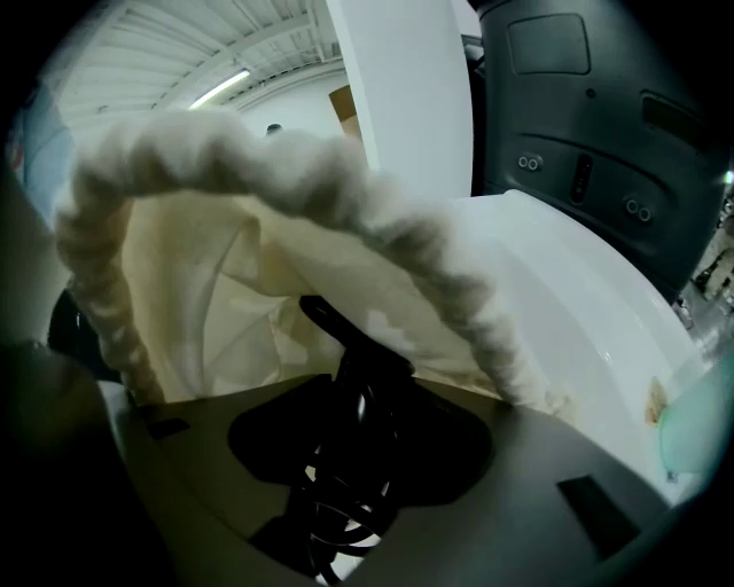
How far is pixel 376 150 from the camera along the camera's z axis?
0.312 m

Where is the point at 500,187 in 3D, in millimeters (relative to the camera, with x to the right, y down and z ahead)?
(331, -256, 328)

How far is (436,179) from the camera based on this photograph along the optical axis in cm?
36.3

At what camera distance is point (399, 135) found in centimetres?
29.0

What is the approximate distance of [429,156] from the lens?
0.324m

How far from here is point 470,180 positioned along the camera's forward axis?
1.207 feet

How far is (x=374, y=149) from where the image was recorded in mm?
316

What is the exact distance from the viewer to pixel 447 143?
0.997 ft

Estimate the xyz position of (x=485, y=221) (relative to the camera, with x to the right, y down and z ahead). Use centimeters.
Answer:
(15.4, -8.9, 19.1)

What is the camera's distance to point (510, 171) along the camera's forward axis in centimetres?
28.0

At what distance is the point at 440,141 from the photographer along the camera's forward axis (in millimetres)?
300
